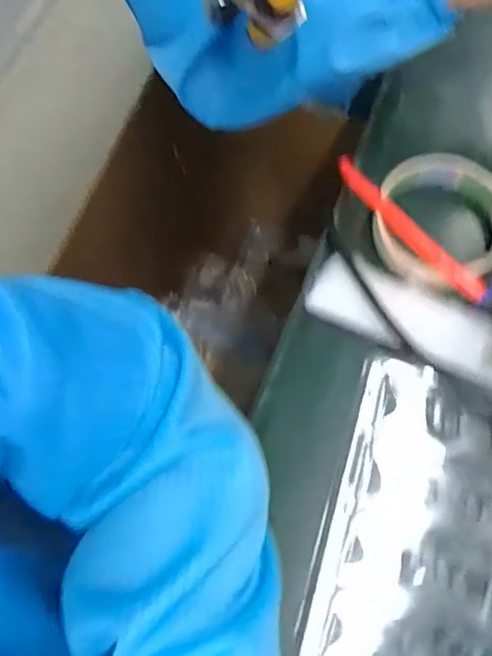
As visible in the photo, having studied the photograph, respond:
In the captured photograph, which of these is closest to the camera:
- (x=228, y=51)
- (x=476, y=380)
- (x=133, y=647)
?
(x=133, y=647)

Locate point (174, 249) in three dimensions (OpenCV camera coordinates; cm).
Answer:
(-11.9, -13.1, 95.0)

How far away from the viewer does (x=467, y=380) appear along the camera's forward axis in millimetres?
355

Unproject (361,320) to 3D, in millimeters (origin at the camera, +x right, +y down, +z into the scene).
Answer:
(74, -5, 371)

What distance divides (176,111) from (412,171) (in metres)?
0.55

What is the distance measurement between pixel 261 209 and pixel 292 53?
55.6cm

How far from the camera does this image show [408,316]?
1.209 feet

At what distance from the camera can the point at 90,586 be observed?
0.29 meters

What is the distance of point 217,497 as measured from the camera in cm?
28.5

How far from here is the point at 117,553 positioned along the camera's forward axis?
29.3cm

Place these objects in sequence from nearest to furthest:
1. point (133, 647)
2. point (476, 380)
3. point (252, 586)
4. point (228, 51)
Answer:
point (133, 647)
point (252, 586)
point (476, 380)
point (228, 51)

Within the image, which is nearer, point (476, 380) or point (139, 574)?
point (139, 574)

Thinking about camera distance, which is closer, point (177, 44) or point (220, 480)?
point (220, 480)

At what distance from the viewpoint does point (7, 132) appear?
139.5 centimetres

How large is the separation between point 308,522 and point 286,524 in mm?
14

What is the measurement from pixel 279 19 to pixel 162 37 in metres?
0.18

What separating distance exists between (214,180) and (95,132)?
680 mm

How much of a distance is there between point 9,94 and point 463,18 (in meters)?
1.25

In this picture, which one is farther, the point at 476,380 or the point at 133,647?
the point at 476,380

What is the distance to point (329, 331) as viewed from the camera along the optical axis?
1.222ft

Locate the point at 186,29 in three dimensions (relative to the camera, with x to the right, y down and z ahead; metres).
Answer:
(-0.044, -0.221, 0.411)

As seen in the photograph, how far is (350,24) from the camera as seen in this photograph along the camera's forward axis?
1.135ft

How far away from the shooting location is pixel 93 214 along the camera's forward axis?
91.4 cm
